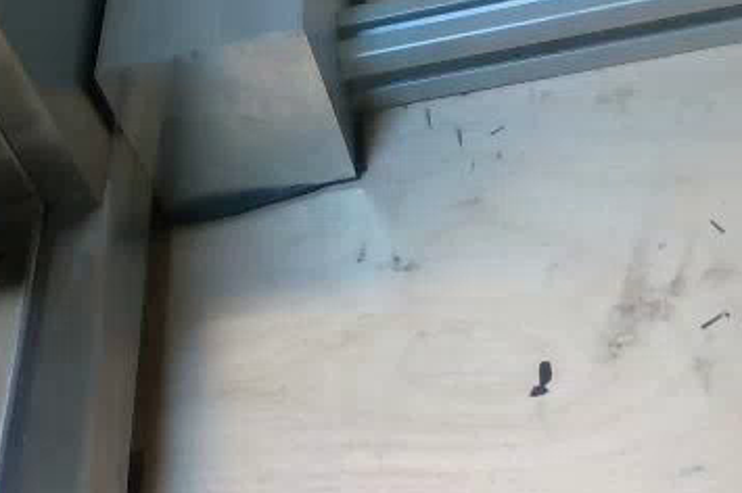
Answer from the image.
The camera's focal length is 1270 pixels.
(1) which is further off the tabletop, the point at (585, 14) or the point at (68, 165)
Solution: the point at (68, 165)
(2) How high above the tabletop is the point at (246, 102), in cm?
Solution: ~5.3 centimetres
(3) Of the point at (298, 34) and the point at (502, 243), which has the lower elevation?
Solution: the point at (502, 243)
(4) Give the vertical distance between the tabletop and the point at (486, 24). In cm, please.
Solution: ~2.9 centimetres
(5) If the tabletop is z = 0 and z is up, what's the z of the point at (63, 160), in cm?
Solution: ~7.4 centimetres
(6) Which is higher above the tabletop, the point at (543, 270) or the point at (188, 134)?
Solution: the point at (188, 134)
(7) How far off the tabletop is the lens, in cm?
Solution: ~35.5 centimetres
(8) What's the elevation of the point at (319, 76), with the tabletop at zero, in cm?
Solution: ~5.7 centimetres
